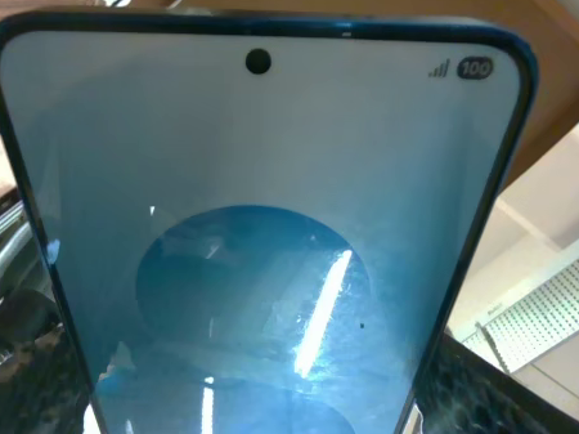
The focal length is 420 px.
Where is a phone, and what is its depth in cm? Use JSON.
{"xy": [259, 155], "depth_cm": 6.6}
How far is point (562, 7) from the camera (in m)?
0.770
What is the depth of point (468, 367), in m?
0.075
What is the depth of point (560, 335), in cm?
191.8
